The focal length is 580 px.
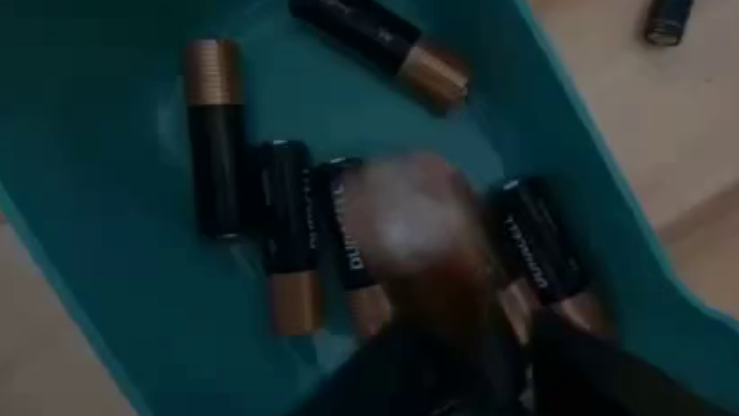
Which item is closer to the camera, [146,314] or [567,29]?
[146,314]

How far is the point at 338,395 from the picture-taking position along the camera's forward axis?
71mm

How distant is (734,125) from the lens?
158mm

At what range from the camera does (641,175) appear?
15.9 cm

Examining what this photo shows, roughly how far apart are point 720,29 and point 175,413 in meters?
0.168

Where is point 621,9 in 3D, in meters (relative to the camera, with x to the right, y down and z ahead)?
(0.070, -0.055, 0.157)

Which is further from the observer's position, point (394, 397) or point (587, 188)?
point (587, 188)

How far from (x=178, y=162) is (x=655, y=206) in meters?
0.131

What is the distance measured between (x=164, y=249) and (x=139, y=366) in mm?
35

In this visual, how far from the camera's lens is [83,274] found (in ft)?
0.370

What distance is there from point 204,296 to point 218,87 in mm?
51

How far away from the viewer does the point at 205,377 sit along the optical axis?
0.127 meters

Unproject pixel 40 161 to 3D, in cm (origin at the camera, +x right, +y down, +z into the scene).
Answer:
(-6.2, -0.9, 11.7)

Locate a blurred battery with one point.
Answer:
(421,226)

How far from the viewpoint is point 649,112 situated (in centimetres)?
15.8

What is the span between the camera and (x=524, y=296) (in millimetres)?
146

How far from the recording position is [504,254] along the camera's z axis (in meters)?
0.148

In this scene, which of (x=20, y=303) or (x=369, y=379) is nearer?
(x=369, y=379)
